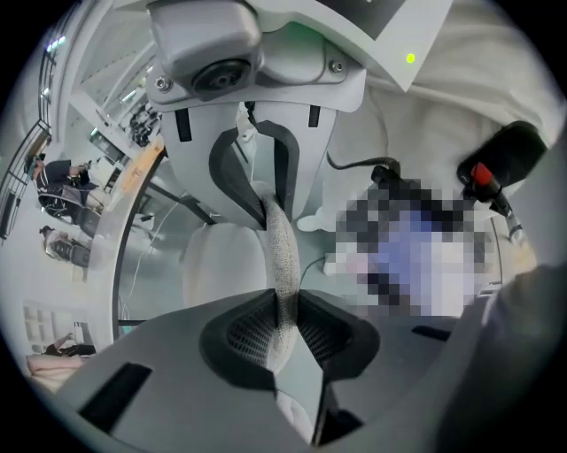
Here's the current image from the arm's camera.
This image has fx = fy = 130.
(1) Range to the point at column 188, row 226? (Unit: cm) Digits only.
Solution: 126.3
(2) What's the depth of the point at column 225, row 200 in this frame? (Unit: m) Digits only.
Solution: 0.094
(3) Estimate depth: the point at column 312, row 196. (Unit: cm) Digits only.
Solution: 103.6
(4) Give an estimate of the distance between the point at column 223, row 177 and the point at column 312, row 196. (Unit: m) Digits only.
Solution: 1.003
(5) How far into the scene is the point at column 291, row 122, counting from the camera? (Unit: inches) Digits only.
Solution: 2.8
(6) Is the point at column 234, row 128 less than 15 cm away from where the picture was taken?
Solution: Yes
